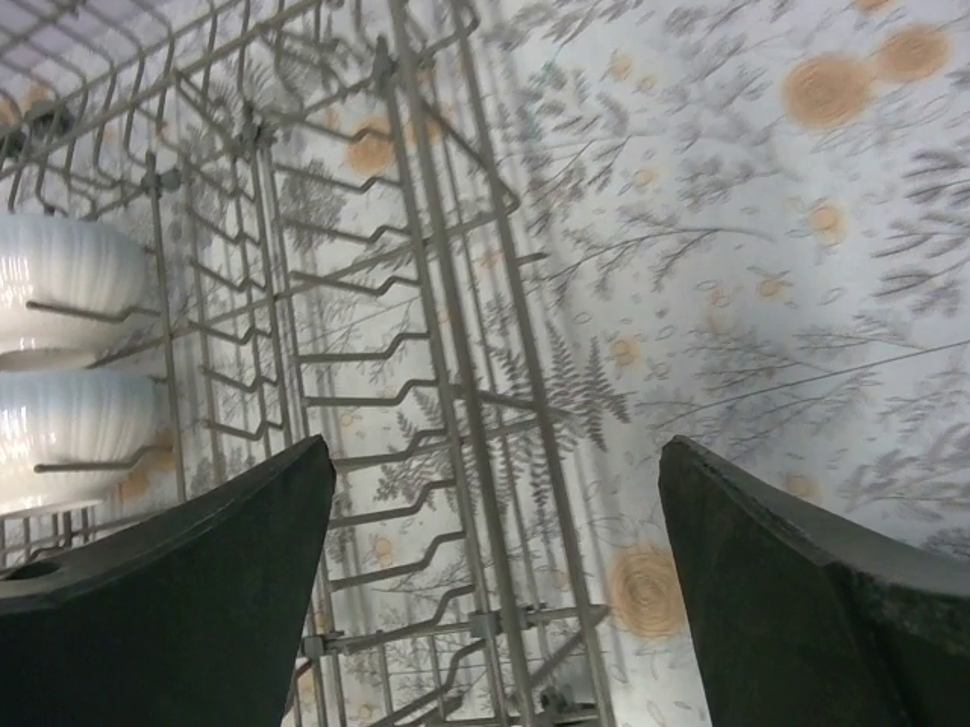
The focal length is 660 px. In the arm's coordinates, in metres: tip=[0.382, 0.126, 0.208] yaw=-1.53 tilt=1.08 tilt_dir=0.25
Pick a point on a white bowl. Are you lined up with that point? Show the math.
White bowl: at (6, 423)
Going straight down, the gripper lands at: (644, 465)
Error right in the image ~ -0.287 m
Error up in the image ~ 0.022 m
Image right, in the arm's axes = (cos(yaw), sin(yaw)) = (cos(-1.53), sin(-1.53)) = (0.041, -0.999)
Image up, in the arm's axes = (-sin(yaw), cos(yaw)) = (0.999, 0.041)
Move = error right * image right + error up * image up = -0.287 * (0.041, -0.999) + 0.022 * (0.999, 0.041) = (0.010, 0.288) m
Target = tip + move = (0.382, 0.126) + (0.010, 0.288) = (0.392, 0.414) m
Distance to move = sqrt(0.010**2 + 0.288**2) = 0.288 m
Lined up (within 0.02 m)? 0.288 >= 0.02, so no
